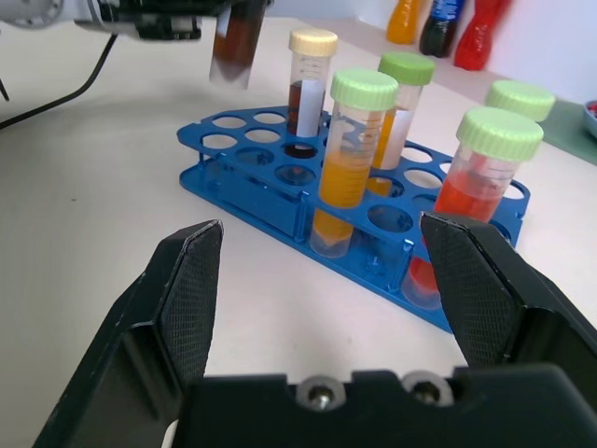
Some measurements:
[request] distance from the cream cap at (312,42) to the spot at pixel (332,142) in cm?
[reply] ~8.9 cm
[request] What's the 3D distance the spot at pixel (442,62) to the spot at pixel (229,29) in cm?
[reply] ~62.7 cm
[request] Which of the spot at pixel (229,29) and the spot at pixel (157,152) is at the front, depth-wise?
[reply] the spot at pixel (229,29)
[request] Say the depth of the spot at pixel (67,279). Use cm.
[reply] ~21.5 cm
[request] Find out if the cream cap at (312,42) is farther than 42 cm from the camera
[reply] no
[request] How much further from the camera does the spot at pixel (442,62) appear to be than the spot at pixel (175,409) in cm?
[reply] ~65.0 cm
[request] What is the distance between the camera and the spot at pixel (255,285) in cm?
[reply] ~23.1 cm
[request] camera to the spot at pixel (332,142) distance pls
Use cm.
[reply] ~20.2 cm
